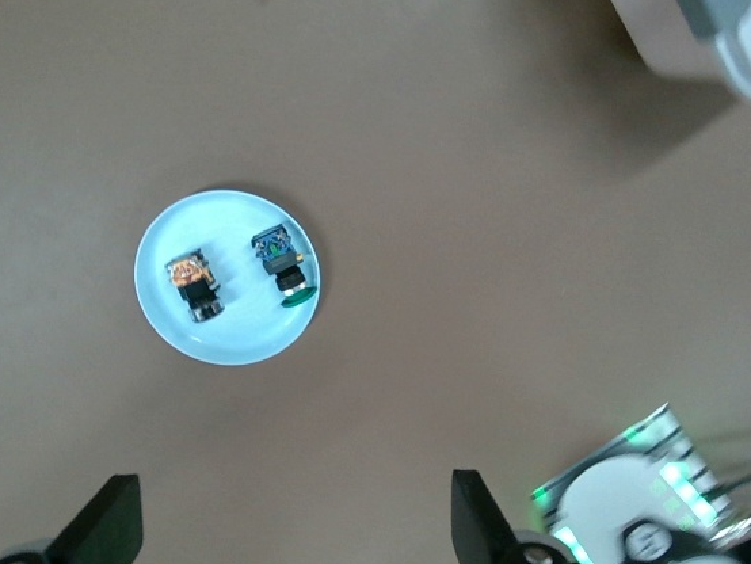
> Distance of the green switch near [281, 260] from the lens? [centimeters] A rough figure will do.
About 51 centimeters
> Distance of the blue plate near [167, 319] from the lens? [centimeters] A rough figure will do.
About 55 centimeters
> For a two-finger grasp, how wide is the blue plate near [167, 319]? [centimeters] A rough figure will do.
About 19 centimeters
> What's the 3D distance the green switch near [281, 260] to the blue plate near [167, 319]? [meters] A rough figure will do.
About 0.14 meters
